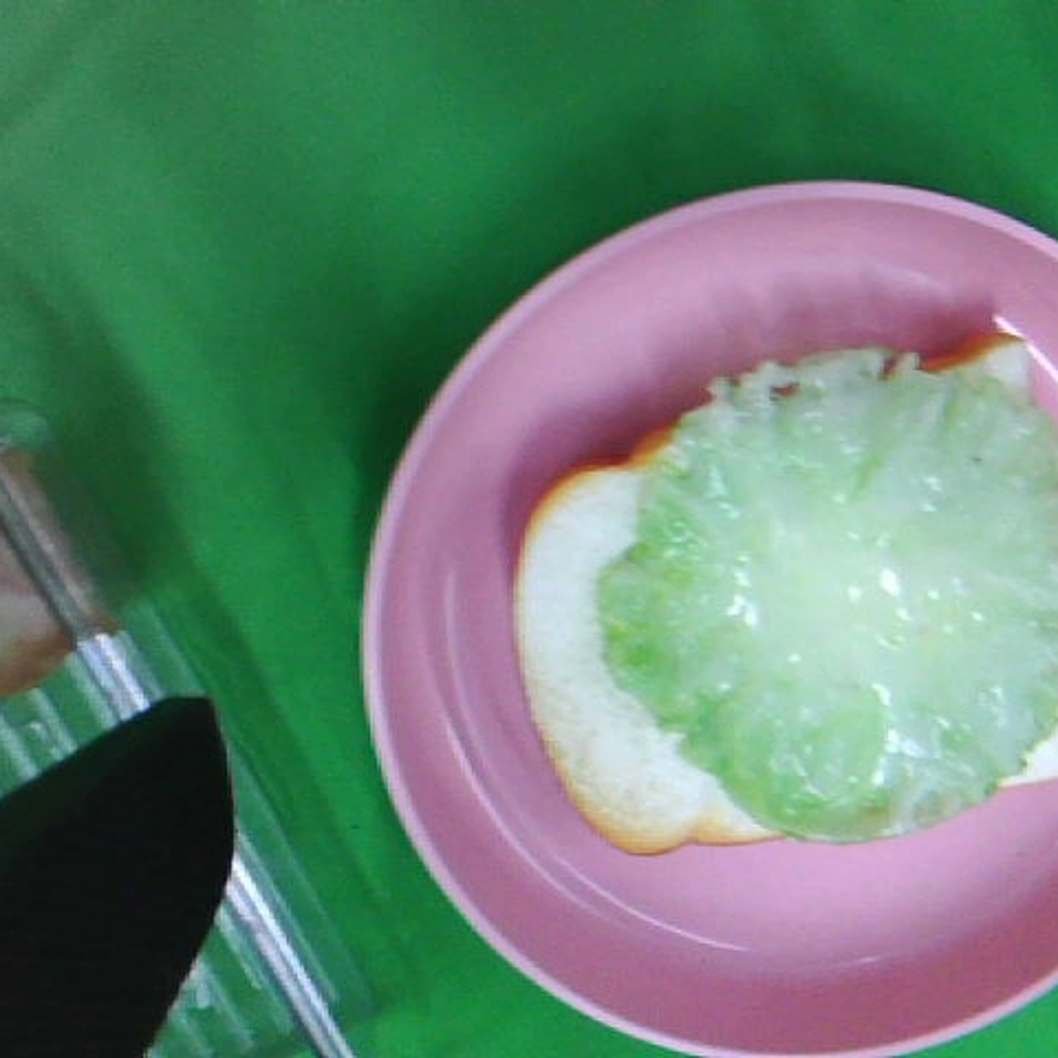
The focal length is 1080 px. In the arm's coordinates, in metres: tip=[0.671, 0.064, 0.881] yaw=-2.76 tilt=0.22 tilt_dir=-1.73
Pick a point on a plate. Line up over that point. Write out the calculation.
Plate: pixel (779, 946)
Spot straight below the gripper: (585, 524)
Gap right in the picture ≈ 0.051 m
Gap up in the picture ≈ -0.114 m
Picture right, in the arm's axes = (cos(yaw), sin(yaw)) = (cos(-2.76), sin(-2.76)) = (-0.928, -0.372)
Picture up, in the arm's axes = (-sin(yaw), cos(yaw)) = (0.372, -0.928)
Move = gap right × picture right + gap up × picture up = 0.051 × (-0.928, -0.372) + (-0.114) × (0.372, -0.928) = (-0.090, 0.087) m
New position = tip + move = (0.671, 0.064) + (-0.090, 0.087) = (0.581, 0.151) m
Distance to move = √((-0.090)² + 0.087²) = 0.125 m
Lined up already (within 0.02 m)? 0.125 ≥ 0.02, so no
